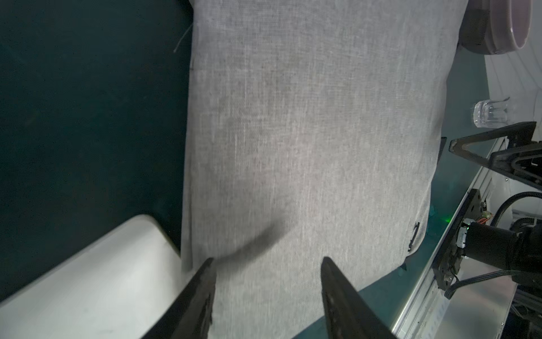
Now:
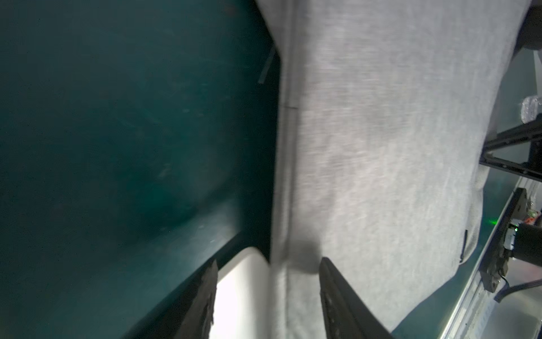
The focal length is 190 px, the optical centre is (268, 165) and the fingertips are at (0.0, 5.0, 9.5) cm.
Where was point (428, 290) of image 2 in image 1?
[368, 274]
